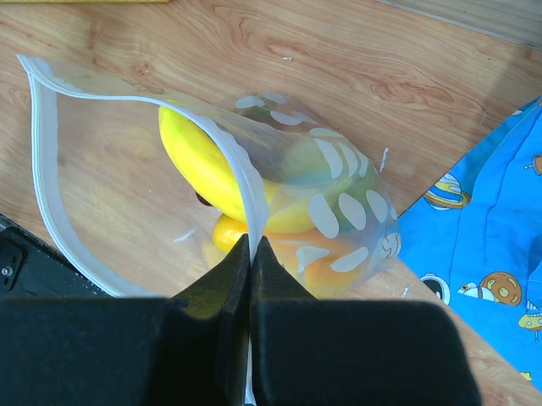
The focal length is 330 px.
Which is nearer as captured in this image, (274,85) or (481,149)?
(481,149)

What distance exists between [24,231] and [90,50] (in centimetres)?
27.2

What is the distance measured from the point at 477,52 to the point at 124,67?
0.41m

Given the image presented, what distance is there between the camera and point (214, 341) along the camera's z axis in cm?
4.8

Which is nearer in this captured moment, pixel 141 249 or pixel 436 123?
pixel 436 123

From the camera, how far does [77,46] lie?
434mm

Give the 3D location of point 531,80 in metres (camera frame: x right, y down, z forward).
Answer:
(0.255, -0.117, 0.316)

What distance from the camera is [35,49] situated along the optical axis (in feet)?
1.47

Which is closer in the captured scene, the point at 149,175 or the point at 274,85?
the point at 274,85

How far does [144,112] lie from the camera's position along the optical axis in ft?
1.36

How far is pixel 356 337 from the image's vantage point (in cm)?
3.1

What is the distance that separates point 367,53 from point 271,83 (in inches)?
4.28

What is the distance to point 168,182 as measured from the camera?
0.41 metres

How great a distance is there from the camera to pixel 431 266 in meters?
0.34

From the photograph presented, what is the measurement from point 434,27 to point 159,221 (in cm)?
37.7

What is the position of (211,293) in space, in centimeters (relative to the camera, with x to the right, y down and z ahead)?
(-1.4, 2.3, 8.3)

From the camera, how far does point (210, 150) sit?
207 mm

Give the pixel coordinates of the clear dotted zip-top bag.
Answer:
[338,194]
